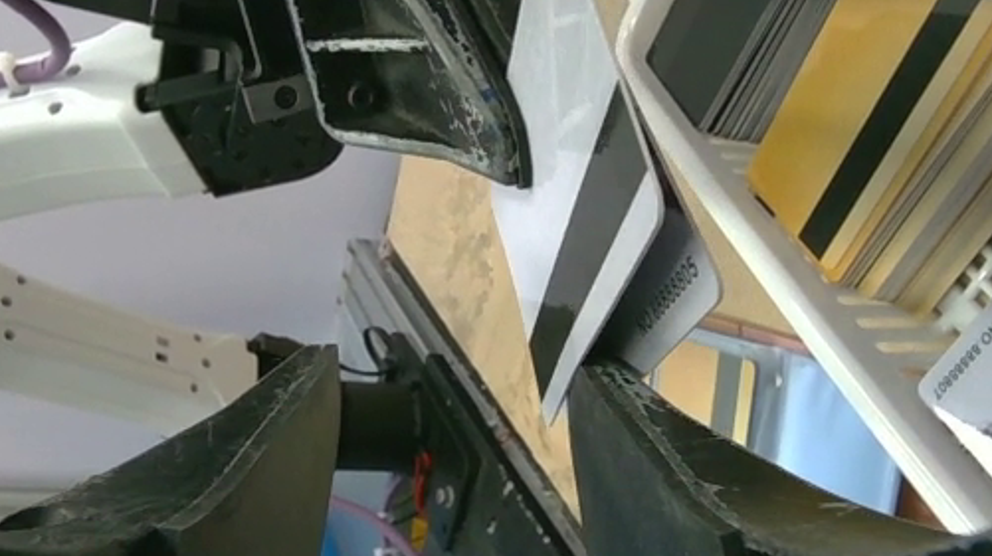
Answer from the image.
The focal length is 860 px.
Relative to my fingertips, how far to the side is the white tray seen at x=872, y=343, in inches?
right: 4.6in
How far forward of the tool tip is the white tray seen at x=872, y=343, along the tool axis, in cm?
approx. 5.4cm
